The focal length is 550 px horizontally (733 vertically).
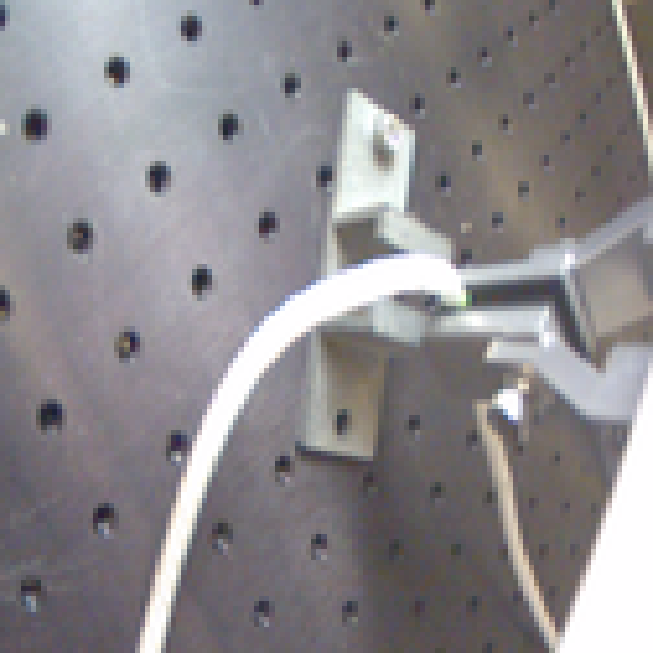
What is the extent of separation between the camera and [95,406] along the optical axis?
0.418ft

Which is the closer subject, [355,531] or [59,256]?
[59,256]

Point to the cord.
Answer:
[209,448]

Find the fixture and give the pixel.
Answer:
(360,282)

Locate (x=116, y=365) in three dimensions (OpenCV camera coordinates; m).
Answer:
(-0.053, 0.007, 0.130)

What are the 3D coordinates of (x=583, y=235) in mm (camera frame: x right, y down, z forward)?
(136, -36, 266)

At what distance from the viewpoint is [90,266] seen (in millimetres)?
126

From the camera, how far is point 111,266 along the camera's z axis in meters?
0.130

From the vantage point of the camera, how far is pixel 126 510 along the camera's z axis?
13.2 centimetres

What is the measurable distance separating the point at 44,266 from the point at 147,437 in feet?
0.139

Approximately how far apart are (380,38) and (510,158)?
7.9 centimetres

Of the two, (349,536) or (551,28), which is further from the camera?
(551,28)

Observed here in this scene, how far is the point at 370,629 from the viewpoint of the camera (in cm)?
18.1

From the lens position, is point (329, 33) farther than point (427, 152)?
No

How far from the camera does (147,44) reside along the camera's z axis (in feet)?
0.437

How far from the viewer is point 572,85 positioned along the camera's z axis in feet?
0.862

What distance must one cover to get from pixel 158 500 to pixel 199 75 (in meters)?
0.088

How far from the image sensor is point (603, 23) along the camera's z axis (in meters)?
0.292

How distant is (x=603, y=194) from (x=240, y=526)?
0.810 ft
